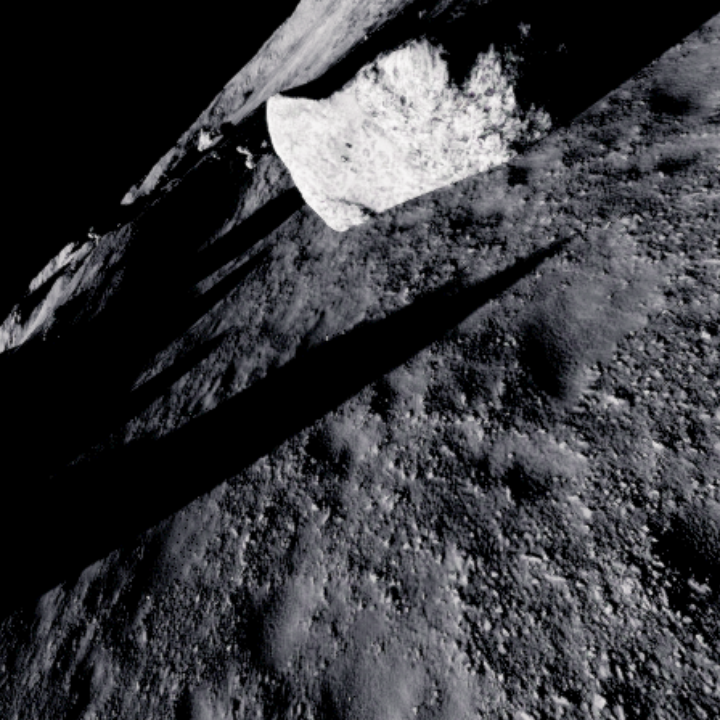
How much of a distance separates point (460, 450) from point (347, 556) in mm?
1536

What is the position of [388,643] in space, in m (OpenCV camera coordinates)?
(0.23, 2.37, 4.12)

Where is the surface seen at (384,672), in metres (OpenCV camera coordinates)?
(0.19, 2.53, 3.97)

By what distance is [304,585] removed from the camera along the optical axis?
5062mm

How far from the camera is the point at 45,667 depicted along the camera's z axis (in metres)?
6.67

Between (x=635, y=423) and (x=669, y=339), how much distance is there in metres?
0.87

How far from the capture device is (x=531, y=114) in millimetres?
7893

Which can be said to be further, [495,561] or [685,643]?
[495,561]

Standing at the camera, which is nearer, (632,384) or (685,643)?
(685,643)

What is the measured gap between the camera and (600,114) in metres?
7.68

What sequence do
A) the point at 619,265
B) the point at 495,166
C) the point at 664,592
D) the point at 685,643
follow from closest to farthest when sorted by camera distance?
1. the point at 685,643
2. the point at 664,592
3. the point at 619,265
4. the point at 495,166

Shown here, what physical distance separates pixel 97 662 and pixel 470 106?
9155mm

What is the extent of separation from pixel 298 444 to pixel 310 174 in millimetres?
5511

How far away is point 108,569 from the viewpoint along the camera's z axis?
24.1ft

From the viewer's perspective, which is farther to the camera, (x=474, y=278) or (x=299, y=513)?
(x=474, y=278)

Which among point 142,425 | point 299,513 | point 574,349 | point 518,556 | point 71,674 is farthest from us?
point 142,425

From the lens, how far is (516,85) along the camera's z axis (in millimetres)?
7624

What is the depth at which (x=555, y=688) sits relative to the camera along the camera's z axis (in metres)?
3.25

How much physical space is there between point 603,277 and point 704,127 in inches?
89.8

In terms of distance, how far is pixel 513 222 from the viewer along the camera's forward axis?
7177 millimetres

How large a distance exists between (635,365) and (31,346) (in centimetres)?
2271

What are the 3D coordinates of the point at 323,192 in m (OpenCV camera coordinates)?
(-0.72, -3.17, 10.09)

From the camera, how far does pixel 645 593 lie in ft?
10.9
